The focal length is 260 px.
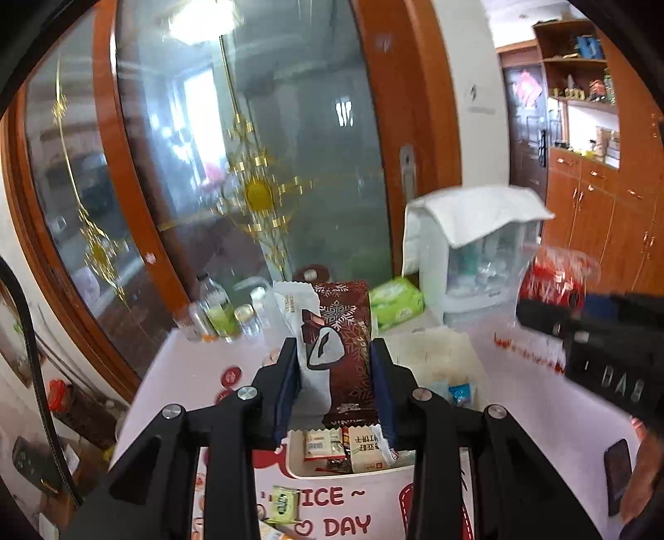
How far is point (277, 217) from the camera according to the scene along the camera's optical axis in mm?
573

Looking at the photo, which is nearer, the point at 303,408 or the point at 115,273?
the point at 303,408

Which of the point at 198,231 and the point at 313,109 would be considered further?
the point at 198,231

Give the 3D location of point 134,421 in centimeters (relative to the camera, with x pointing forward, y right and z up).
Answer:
(42.0, -48.6, -34.7)

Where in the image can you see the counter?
[539,398]

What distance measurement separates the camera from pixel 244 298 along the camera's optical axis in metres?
0.66

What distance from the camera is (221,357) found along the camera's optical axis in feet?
1.92

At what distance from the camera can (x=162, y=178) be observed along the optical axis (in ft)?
1.62

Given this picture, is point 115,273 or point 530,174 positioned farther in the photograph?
point 530,174

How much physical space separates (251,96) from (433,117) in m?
0.39

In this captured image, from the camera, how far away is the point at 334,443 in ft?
1.09

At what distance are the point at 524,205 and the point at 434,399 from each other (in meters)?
0.50

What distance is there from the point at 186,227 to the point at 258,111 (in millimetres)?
335

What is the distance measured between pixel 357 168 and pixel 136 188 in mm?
552

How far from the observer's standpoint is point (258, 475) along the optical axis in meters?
0.33

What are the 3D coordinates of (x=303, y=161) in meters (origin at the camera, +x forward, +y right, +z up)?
(0.511, -0.058, 0.261)

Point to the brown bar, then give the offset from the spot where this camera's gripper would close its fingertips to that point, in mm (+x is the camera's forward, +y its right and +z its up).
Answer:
(346, 353), offset (-21, 7, 3)

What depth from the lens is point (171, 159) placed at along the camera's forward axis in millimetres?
471

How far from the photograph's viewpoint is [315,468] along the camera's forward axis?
0.32 metres
